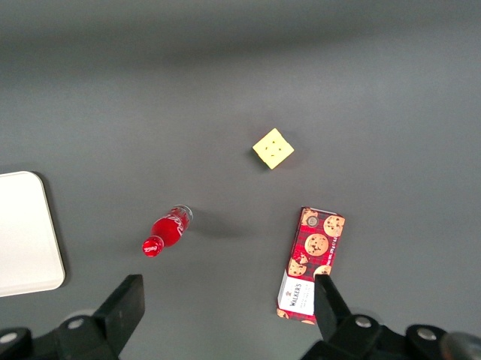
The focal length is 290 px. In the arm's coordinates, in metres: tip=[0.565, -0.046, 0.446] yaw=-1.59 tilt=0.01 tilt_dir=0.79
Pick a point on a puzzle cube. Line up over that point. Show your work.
Puzzle cube: at (273, 149)
Where the gripper would land: (241, 178)
Offset right in the picture ≈ 0.062 m
Offset up in the picture ≈ 0.061 m
Picture right, in the arm's axes = (cos(yaw), sin(yaw)) = (cos(-1.59), sin(-1.59)) = (-0.019, -1.000)
Picture up, in the arm's axes = (-sin(yaw), cos(yaw)) = (1.000, -0.019)
Move = offset right * picture right + offset up * picture up = 0.062 * (-0.019, -1.000) + 0.061 * (1.000, -0.019) = (0.060, -0.063) m
New position = tip + move = (0.565, -0.046) + (0.060, -0.063) = (0.625, -0.109) m
Length of the move = sqrt(0.060^2 + (-0.063)^2) = 0.087 m
Lined up already (within 0.02 m)? 0.087 >= 0.02, so no
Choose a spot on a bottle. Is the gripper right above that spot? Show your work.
Bottle: at (169, 228)
Where the gripper would land: (241, 178)
Offset right in the picture ≈ -0.123 m
Offset up in the picture ≈ -0.068 m
Picture right, in the arm's axes = (cos(yaw), sin(yaw)) = (cos(-1.59), sin(-1.59)) = (-0.019, -1.000)
Picture up, in the arm's axes = (-sin(yaw), cos(yaw)) = (1.000, -0.019)
Move = offset right * picture right + offset up * picture up = -0.123 * (-0.019, -1.000) + (-0.068) * (1.000, -0.019) = (-0.066, 0.124) m
New position = tip + move = (0.565, -0.046) + (-0.066, 0.124) = (0.499, 0.078) m
Length of the move = sqrt((-0.066)^2 + 0.124^2) = 0.140 m
Lined up (within 0.02 m)? 0.140 >= 0.02, so no
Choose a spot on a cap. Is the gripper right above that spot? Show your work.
Cap: at (152, 247)
Where the gripper would land: (241, 178)
Offset right in the picture ≈ -0.133 m
Offset up in the picture ≈ -0.081 m
Picture right, in the arm's axes = (cos(yaw), sin(yaw)) = (cos(-1.59), sin(-1.59)) = (-0.019, -1.000)
Picture up, in the arm's axes = (-sin(yaw), cos(yaw)) = (1.000, -0.019)
Move = offset right * picture right + offset up * picture up = -0.133 * (-0.019, -1.000) + (-0.081) * (1.000, -0.019) = (-0.078, 0.135) m
New position = tip + move = (0.565, -0.046) + (-0.078, 0.135) = (0.487, 0.089) m
Length of the move = sqrt((-0.078)^2 + 0.135^2) = 0.156 m
Lined up (within 0.02 m)? 0.156 >= 0.02, so no
